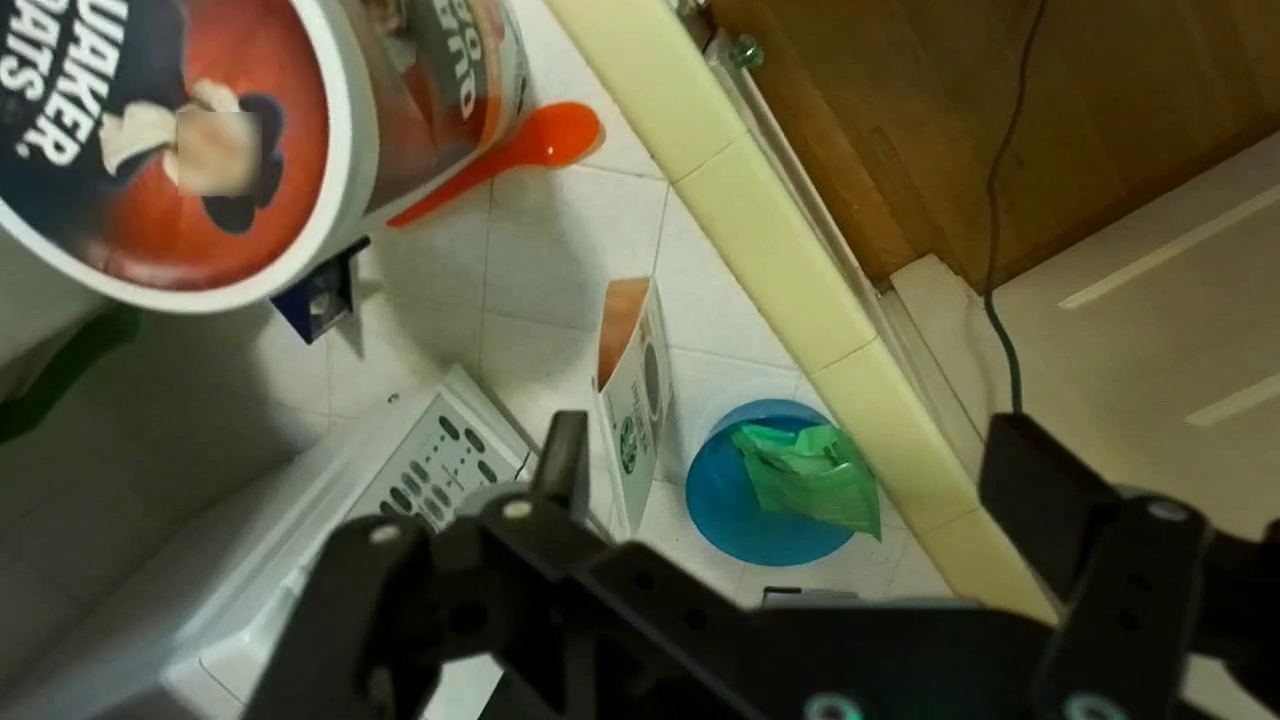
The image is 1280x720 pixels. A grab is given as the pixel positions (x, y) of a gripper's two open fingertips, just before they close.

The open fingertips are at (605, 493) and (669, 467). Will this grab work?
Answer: Yes

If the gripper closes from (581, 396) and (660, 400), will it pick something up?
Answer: Yes

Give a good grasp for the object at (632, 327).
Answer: [[582, 440], [669, 424]]

